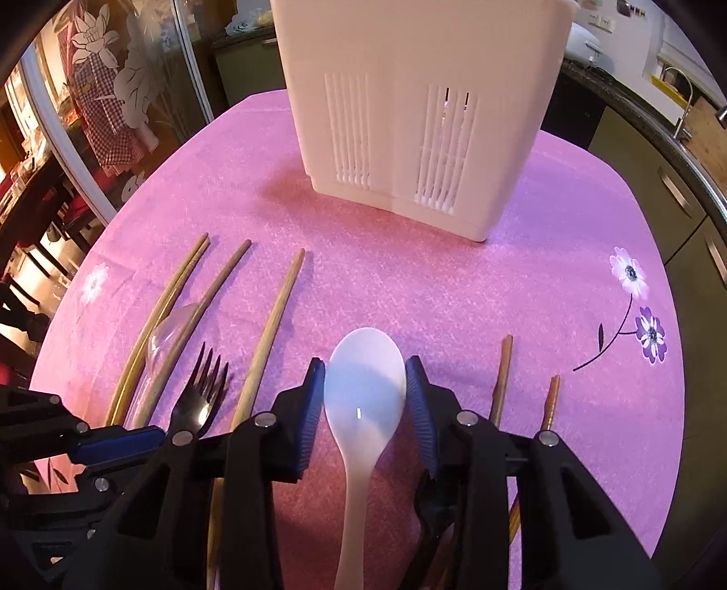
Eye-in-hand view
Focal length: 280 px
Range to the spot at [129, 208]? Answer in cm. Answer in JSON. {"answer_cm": 21.3}
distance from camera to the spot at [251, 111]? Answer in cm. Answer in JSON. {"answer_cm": 29.3}
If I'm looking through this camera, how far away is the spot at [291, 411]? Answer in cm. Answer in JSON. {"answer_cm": 8.4}
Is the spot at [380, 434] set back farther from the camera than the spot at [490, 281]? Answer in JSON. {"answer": false}
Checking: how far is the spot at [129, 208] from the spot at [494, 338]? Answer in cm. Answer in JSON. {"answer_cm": 35.3}
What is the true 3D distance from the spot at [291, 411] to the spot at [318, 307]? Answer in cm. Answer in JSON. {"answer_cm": 7.3}
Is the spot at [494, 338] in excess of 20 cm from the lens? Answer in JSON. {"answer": false}
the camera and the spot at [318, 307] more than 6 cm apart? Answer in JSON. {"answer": true}
